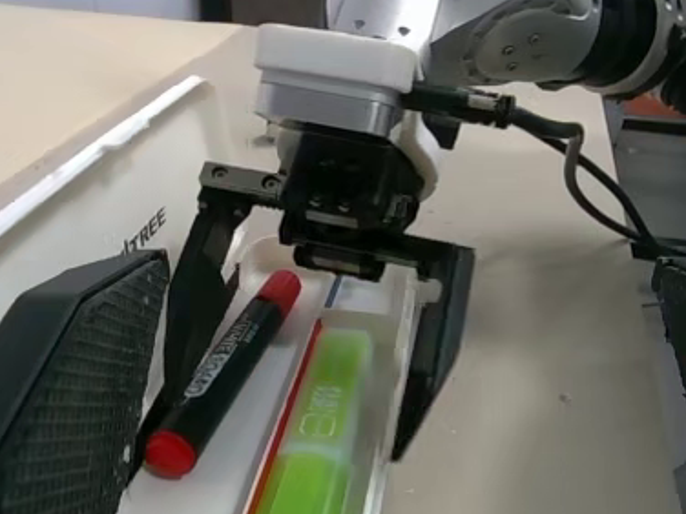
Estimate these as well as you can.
- sensor-to-point at (x=17, y=334) distance: 7.2 centimetres
- sensor-to-point at (x=263, y=511) distance: 23.4 centimetres
- sensor-to-point at (x=61, y=369) distance: 7.0 centimetres
- sensor-to-red marker seen at (x=221, y=370) distance: 28.1 centimetres
- sensor-to-point at (x=378, y=327) distance: 32.4 centimetres
